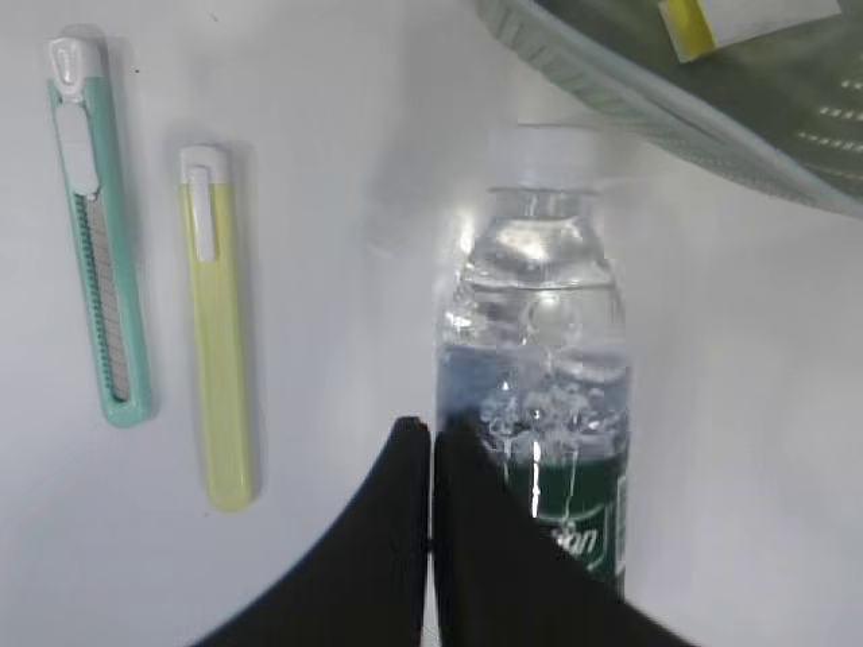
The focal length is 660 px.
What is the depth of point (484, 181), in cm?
22.6
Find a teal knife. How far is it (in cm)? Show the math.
Pixel: (99, 229)
Edges: (72, 35), (127, 426)
Size in the image = √((127 − 72)² + (426 − 35)²) = 395 px
True size ≈ 12.7 cm
Depth = focal length × true size ÷ size in the image = 660 × 12.7 ÷ 395 = 21.2 cm
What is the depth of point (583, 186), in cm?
22.7
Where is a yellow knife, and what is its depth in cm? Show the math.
Pixel: (219, 325)
Edges: (203, 145), (234, 511)
Size in the image = √((234 − 203)² + (511 − 145)²) = 367 px
True size ≈ 12.7 cm
Depth = focal length × true size ÷ size in the image = 660 × 12.7 ÷ 367 = 22.8 cm
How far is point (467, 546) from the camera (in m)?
0.078
